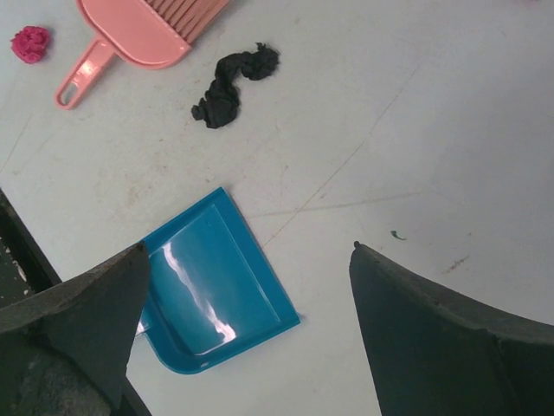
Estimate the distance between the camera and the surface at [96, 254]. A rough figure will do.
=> about 33 cm
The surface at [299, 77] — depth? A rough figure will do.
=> about 32 cm
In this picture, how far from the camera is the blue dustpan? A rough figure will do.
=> about 31 cm
